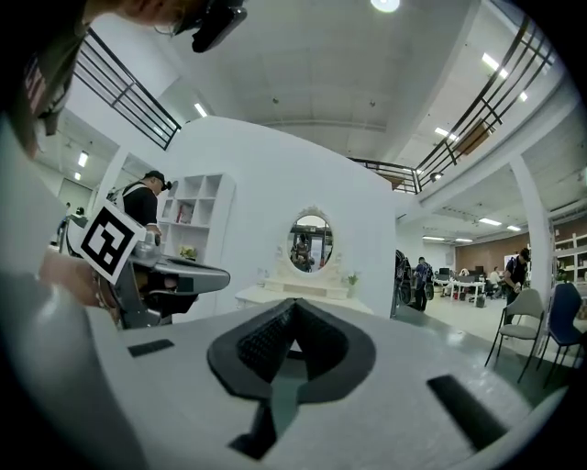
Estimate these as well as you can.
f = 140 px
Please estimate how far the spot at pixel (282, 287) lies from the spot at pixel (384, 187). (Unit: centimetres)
156.2 cm
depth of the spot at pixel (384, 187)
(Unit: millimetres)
1414 mm
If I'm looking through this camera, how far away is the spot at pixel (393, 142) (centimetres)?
393.0 cm
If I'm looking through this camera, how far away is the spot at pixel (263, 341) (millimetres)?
69 mm
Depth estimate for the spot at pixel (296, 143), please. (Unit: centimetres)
166.1 cm
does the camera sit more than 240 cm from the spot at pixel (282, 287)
no
